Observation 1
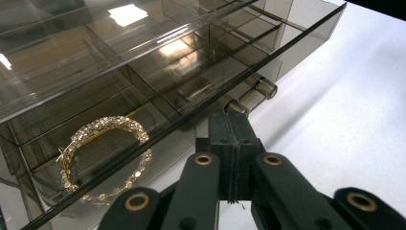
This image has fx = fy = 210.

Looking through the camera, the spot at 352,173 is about 0.176 meters away.
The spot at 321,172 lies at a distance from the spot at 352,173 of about 0.027 meters.
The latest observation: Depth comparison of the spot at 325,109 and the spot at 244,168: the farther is the spot at 325,109.
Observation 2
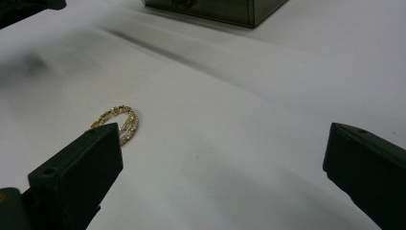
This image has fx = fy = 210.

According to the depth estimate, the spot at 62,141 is 0.189 meters from the camera.
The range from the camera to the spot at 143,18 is 0.334 meters.
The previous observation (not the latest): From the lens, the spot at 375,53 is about 0.280 meters away.
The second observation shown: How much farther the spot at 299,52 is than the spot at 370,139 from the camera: 0.126 meters.
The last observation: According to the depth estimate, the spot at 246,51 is 0.216 meters from the camera.
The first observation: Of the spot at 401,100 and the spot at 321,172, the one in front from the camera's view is the spot at 321,172.
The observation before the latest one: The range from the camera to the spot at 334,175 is 0.176 meters.
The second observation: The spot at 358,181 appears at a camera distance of 0.073 meters.
